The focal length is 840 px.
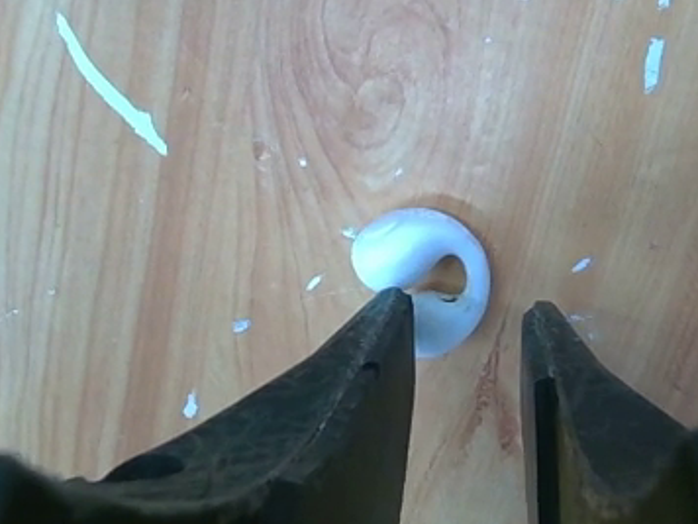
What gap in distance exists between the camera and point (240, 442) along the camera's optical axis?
0.292 ft

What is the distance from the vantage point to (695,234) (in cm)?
13.8

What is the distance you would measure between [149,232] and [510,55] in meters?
0.09

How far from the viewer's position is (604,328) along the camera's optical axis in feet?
0.50

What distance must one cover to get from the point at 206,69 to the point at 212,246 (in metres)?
0.04

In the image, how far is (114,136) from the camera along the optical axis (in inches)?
7.09

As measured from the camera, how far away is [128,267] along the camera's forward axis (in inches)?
7.53

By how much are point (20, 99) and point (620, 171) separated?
0.12 meters

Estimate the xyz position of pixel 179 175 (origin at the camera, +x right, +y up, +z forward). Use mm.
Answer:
(-33, 18, 177)

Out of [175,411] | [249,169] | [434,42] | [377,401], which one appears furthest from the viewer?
[175,411]

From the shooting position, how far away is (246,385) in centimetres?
19.0

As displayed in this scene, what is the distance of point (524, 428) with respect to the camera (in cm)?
15.2

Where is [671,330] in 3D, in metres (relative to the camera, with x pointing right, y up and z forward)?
(0.058, -0.013, 0.146)

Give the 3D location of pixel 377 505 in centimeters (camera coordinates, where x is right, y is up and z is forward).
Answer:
(0.4, -3.3, 11.9)

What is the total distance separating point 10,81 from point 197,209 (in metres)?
0.05

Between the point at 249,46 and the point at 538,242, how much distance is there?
65mm

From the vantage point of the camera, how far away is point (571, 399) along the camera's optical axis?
95 mm

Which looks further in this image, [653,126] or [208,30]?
[208,30]

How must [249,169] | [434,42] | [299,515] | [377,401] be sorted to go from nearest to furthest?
[299,515] → [377,401] → [434,42] → [249,169]

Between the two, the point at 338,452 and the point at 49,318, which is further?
the point at 49,318

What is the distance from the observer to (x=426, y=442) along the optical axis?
0.579 ft

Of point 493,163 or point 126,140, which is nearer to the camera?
point 493,163

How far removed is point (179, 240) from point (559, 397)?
0.352ft
